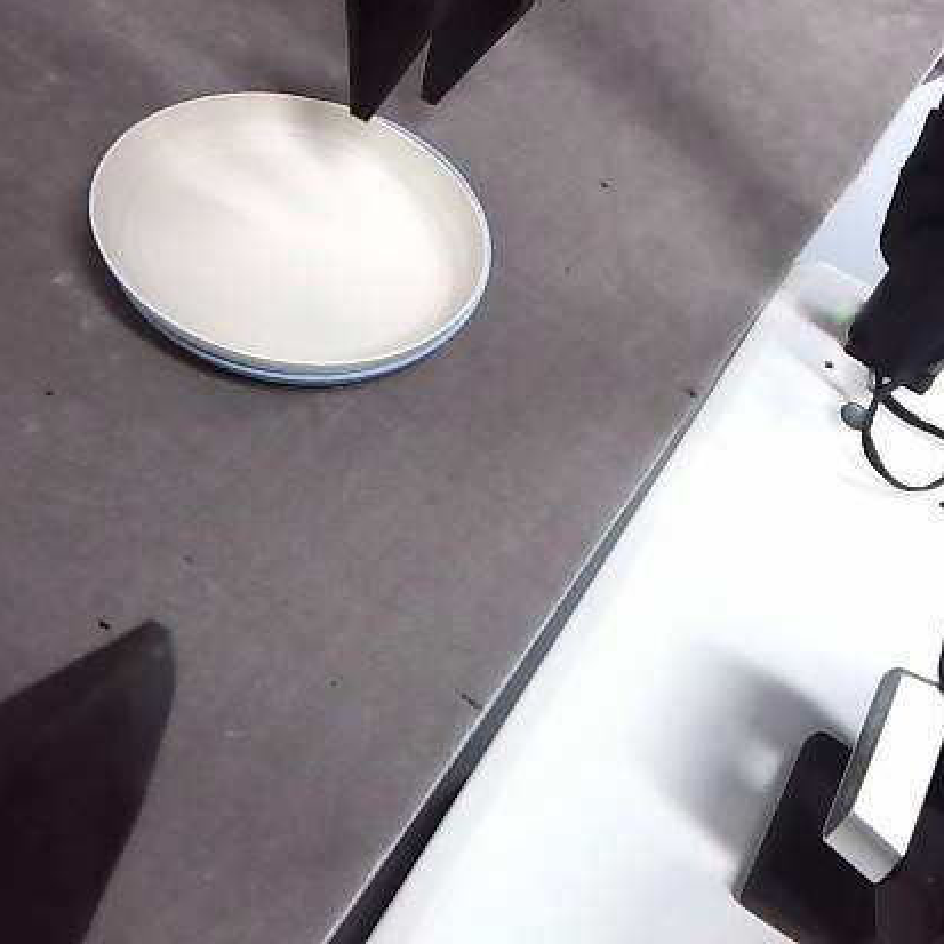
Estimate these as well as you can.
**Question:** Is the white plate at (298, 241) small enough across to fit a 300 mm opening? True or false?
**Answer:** true

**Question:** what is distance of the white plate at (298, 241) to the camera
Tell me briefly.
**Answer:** The camera sees the white plate at (298, 241) at a depth of 574 mm.

